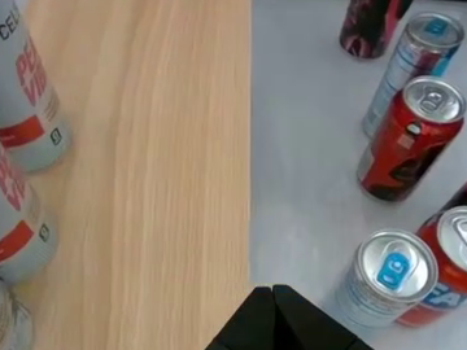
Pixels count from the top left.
Do you know how wide the red can at [422, 126] is? I need it in inches.
About 2.2 inches across.
Camera-to-red can at [422, 126] range? I need it in inches.
Depth: 13.9 inches.
The red can at [422, 126] length? I need it in inches.
Looks like 4.9 inches.
